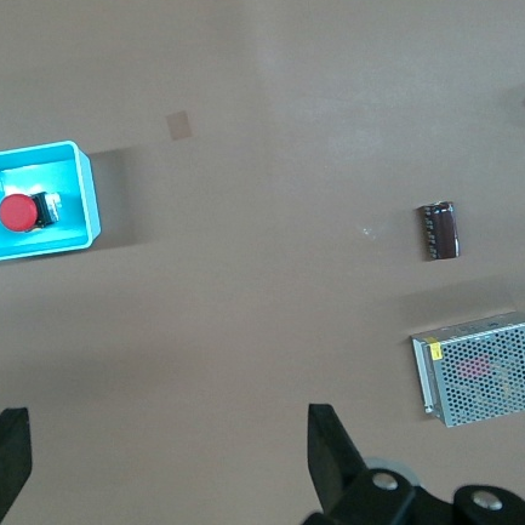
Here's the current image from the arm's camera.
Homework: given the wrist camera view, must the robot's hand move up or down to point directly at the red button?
Up.

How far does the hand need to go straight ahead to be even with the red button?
About 12.1 inches.

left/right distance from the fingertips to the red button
Left: 6.7 inches.

